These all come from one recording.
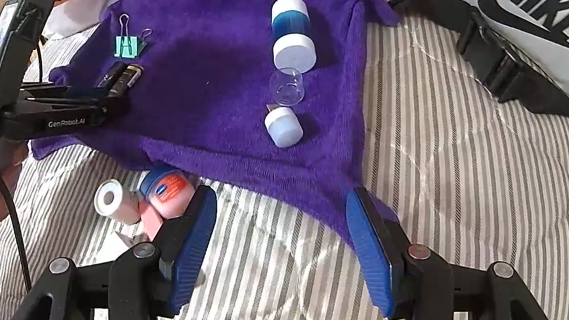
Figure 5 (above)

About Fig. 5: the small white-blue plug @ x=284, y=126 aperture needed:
2.3 cm
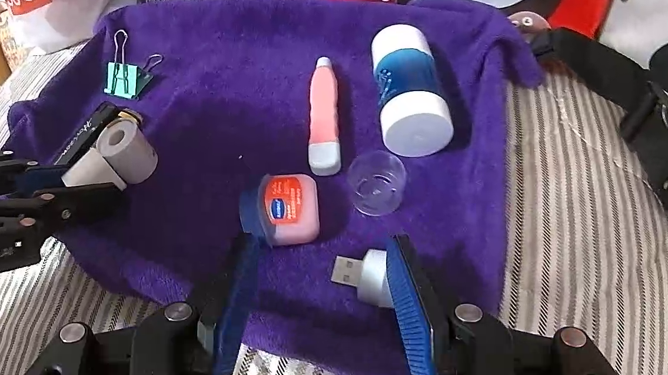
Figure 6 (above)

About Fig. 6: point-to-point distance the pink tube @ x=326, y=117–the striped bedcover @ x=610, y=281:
18.0 cm
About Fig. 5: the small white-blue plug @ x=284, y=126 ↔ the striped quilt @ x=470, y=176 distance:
14.4 cm
